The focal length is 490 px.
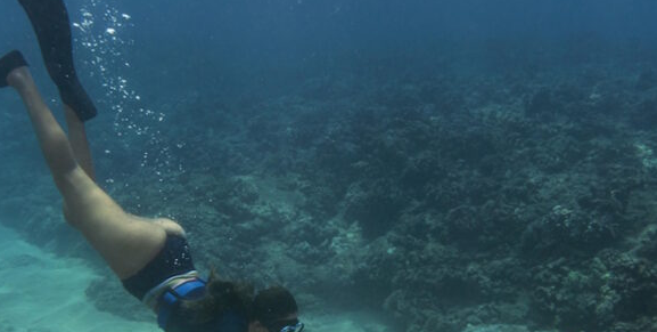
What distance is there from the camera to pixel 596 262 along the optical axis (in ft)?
22.7

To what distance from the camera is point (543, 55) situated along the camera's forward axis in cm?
3018

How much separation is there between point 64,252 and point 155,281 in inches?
441

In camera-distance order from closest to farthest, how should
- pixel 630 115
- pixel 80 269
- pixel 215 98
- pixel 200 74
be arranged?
pixel 80 269, pixel 630 115, pixel 215 98, pixel 200 74

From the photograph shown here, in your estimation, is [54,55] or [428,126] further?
[428,126]

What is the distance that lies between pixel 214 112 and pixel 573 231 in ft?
57.6

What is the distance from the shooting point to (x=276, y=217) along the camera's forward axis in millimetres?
11775

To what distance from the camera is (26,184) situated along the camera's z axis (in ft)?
62.1

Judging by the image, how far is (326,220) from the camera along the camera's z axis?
38.7 ft

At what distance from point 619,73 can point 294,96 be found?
15932mm

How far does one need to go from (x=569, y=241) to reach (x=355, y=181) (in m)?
5.96

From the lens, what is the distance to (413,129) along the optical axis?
1315 centimetres

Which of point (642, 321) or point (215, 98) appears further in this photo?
point (215, 98)

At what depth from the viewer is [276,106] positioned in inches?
904

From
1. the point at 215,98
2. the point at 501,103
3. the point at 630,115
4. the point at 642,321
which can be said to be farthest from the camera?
the point at 215,98

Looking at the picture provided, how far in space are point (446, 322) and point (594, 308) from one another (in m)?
2.30

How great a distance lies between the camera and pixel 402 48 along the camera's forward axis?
37647mm

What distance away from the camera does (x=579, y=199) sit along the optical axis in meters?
8.53

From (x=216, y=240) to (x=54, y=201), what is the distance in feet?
28.9

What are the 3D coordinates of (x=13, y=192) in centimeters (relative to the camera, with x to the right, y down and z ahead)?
(-1140, 104, 1844)

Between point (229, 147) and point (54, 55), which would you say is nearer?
point (54, 55)

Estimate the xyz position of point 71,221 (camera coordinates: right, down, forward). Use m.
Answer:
(-2.29, 0.52, 4.47)

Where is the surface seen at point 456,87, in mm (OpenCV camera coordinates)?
(5722, -3431, 21695)
